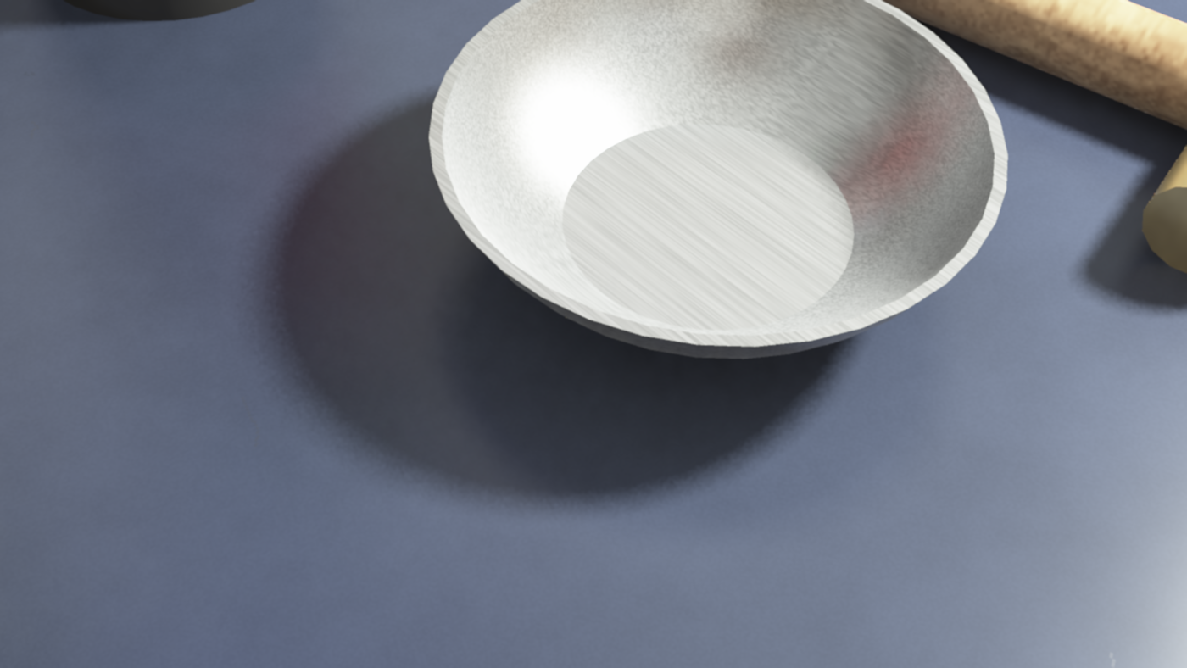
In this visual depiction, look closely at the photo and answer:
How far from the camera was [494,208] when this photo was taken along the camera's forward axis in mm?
373

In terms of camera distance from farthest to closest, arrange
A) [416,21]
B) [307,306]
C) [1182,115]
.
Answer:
1. [416,21]
2. [1182,115]
3. [307,306]

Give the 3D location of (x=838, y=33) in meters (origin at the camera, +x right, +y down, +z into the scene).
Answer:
(0.063, -0.078, 0.407)

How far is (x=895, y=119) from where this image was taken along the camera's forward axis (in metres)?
0.397

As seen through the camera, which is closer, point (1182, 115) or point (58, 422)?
point (58, 422)

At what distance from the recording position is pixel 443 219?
0.395 meters

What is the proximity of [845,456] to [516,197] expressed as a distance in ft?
0.335

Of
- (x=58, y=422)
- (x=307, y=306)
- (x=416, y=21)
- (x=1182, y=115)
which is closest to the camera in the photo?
(x=58, y=422)

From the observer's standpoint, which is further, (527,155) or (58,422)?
(527,155)

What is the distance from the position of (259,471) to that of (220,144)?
0.108 meters

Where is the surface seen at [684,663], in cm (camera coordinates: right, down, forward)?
(1.8, 6.6, 31.4)

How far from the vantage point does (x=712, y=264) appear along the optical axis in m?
0.381

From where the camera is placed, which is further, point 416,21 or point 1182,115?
point 416,21

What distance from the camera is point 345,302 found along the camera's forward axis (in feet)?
1.234

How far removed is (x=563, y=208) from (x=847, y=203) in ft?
0.234

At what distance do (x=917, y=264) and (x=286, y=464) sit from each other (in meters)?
0.150

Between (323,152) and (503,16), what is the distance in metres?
0.060

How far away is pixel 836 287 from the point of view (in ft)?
1.234

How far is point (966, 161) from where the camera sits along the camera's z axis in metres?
0.374

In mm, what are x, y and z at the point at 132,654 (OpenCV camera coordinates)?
(-91, 64, 313)

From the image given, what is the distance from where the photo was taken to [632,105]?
0.413 metres

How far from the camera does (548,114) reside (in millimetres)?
402

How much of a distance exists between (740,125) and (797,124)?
0.049 feet
